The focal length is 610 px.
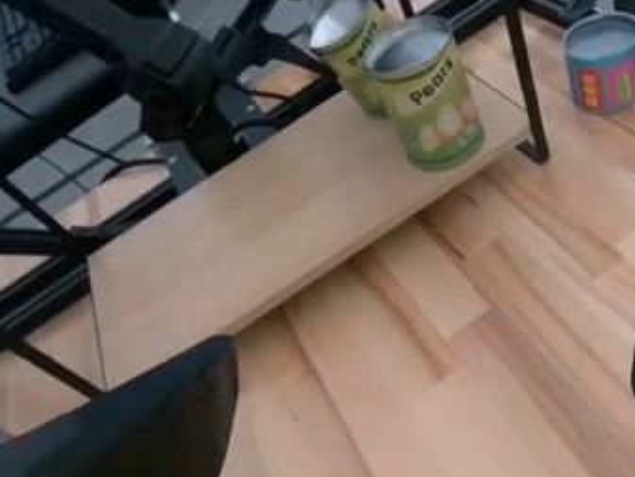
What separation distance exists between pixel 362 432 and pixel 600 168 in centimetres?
28.1

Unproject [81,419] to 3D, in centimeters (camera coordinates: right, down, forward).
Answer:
(-2.8, 2.2, 7.6)

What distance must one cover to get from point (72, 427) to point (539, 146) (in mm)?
484

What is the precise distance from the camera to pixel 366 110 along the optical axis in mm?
563

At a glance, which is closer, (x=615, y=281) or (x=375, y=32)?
(x=615, y=281)

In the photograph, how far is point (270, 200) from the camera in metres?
0.562

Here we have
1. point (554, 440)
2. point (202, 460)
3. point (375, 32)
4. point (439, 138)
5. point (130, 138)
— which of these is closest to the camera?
point (202, 460)

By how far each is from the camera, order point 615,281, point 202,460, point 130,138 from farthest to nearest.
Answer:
point 130,138 → point 615,281 → point 202,460

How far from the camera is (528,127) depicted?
0.481 metres

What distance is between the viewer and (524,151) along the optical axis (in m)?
0.523

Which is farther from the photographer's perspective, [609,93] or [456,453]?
[609,93]

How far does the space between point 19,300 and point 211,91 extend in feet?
1.025

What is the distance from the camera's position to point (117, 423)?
0.074 metres

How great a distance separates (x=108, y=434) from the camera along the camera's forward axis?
0.071m

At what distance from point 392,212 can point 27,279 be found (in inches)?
17.34

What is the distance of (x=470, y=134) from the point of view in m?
0.472

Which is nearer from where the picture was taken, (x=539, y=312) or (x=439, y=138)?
(x=539, y=312)

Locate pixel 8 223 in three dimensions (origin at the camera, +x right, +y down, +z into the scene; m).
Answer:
(-0.303, -0.014, 0.644)

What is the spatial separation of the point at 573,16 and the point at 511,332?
346 millimetres

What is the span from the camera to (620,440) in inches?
13.44

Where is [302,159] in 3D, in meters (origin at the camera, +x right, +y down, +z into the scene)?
(-0.012, -0.074, 0.581)

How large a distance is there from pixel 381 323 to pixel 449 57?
20.5 centimetres

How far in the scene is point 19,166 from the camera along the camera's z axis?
917mm
